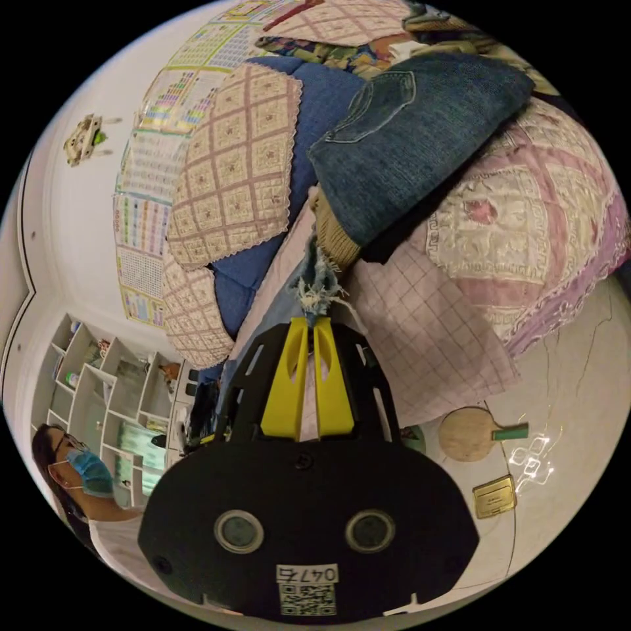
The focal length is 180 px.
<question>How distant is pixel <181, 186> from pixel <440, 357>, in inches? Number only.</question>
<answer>53</answer>
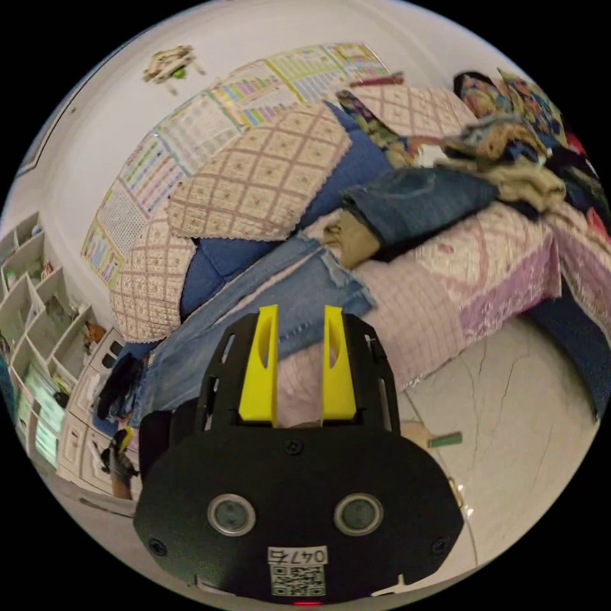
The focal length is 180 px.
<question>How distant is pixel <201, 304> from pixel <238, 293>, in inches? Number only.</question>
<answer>22</answer>
